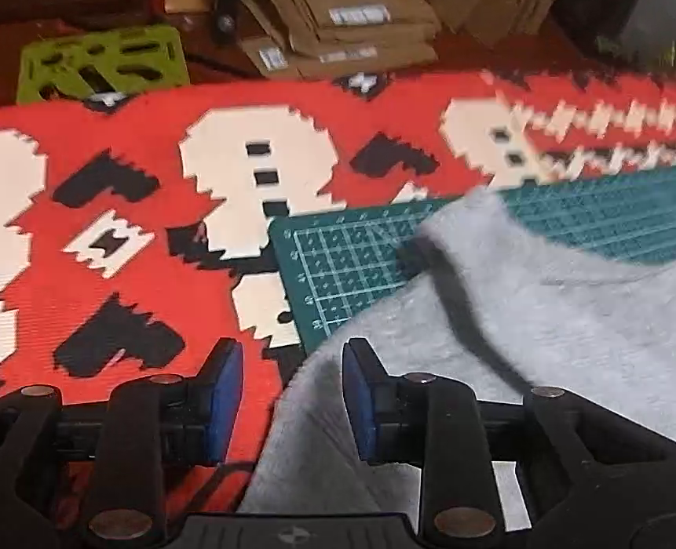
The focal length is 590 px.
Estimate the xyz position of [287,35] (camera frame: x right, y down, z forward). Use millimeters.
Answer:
(-99, -485, 1118)

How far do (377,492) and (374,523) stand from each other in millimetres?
115

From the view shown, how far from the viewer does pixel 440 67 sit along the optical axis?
3.843 feet

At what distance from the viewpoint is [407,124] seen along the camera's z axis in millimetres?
287

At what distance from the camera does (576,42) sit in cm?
135.3

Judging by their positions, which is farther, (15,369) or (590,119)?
(590,119)

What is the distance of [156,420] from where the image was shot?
3.42 inches

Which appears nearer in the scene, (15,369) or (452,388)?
(452,388)

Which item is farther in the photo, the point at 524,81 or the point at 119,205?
the point at 524,81

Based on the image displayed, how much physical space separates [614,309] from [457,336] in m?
0.07

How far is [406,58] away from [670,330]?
1046 mm

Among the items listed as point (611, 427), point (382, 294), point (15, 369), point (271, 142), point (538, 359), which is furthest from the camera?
point (271, 142)

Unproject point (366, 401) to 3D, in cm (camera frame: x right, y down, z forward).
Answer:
(0.6, 2.5, 11.4)

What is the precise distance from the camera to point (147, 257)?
0.21m

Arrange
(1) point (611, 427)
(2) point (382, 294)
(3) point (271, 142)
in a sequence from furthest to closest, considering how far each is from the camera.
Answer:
(3) point (271, 142) → (2) point (382, 294) → (1) point (611, 427)

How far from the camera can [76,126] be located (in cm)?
24.3

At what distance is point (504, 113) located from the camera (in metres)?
0.31

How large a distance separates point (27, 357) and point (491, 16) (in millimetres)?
1299

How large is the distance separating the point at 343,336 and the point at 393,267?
1.76 inches

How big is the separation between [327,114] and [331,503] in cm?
18.5

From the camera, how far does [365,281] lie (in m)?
0.23

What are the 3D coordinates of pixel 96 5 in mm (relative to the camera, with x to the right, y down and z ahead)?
(-498, -555, 1048)

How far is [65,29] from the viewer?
1.04m
